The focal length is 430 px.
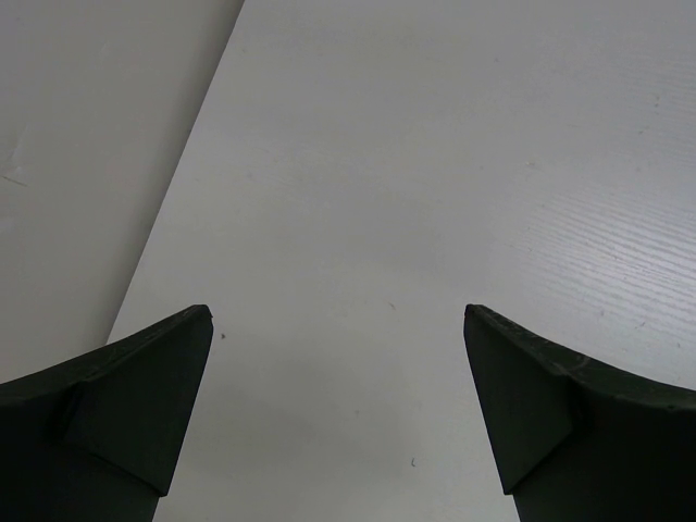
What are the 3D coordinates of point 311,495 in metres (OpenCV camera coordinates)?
(-0.026, 0.148, 0.275)

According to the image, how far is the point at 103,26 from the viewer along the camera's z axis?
250mm

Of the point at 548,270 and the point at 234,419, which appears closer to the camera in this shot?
the point at 548,270

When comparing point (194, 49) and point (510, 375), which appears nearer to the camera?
point (510, 375)

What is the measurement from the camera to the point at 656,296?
0.808 feet

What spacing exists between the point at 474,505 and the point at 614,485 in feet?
0.71

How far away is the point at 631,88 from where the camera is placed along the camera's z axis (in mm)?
264

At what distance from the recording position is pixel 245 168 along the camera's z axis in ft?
1.04

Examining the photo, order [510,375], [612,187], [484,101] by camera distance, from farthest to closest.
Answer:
[484,101]
[612,187]
[510,375]

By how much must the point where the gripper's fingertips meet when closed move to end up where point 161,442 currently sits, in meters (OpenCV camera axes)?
(-0.045, 0.030, -0.037)

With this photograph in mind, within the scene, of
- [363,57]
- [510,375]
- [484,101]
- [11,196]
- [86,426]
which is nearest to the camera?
[86,426]

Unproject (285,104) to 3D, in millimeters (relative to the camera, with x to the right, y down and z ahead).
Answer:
(-49, -121, 317)

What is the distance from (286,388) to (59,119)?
215 millimetres

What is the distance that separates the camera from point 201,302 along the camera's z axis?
31.1 cm

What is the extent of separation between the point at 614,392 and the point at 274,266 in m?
0.25

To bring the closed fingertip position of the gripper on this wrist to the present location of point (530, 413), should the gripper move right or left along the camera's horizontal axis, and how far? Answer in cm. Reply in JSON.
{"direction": "right", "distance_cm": 4.7}

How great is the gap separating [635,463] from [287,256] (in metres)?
0.26

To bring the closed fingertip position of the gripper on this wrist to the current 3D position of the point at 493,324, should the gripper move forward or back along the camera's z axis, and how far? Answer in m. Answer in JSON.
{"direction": "back", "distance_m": 0.028}

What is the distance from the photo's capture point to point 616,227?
0.26m

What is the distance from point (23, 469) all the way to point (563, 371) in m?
0.10

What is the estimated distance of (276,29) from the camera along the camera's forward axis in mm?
327

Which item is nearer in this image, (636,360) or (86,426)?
(86,426)

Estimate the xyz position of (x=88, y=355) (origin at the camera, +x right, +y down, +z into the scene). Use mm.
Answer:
(-61, 20, 98)

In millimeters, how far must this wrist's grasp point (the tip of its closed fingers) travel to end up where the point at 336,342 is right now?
139

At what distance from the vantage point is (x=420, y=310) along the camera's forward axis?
27.5cm

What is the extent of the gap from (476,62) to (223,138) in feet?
0.63

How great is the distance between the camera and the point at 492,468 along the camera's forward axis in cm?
25.3
